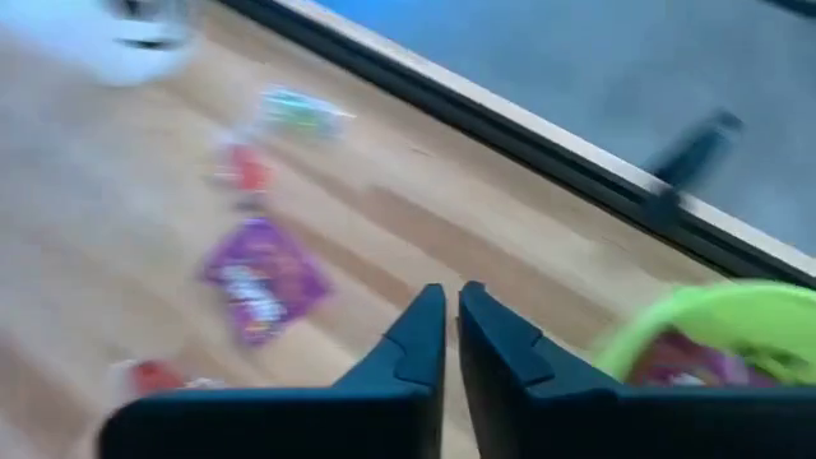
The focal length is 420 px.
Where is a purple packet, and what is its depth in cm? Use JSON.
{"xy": [270, 281], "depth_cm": 30.9}
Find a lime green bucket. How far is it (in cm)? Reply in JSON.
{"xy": [746, 318], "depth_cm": 18.7}
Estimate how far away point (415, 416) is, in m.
0.036
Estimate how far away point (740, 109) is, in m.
1.220
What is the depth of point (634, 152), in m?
1.201
